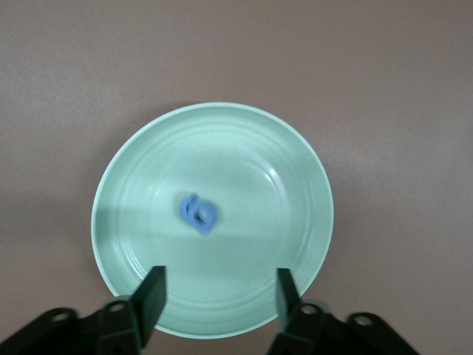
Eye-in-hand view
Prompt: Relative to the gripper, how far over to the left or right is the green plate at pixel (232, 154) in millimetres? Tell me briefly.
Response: Estimate: 5 mm right.

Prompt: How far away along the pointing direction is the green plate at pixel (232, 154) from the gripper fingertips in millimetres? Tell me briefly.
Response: Roughly 91 mm.

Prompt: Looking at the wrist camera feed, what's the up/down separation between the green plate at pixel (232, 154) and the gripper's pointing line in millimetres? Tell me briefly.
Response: Nudge it 77 mm up.

